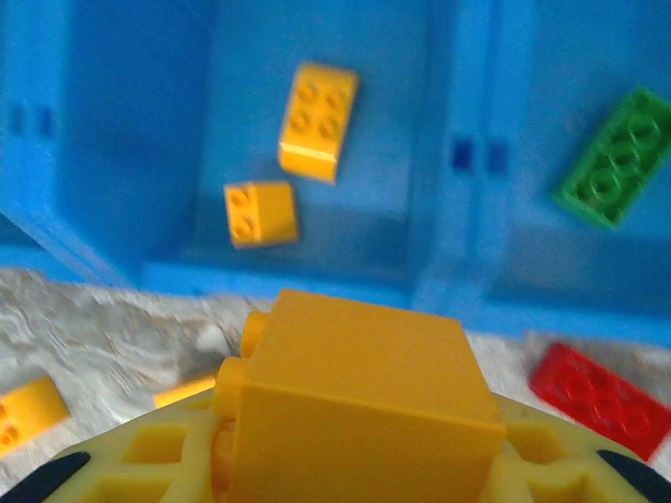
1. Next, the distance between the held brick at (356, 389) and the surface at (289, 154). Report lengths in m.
0.185 m
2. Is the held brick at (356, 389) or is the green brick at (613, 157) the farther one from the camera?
the green brick
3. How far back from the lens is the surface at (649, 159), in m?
0.201 m
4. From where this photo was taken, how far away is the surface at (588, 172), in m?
0.206 m
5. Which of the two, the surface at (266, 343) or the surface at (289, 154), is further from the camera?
the surface at (289, 154)
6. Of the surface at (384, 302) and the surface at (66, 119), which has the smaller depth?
the surface at (66, 119)
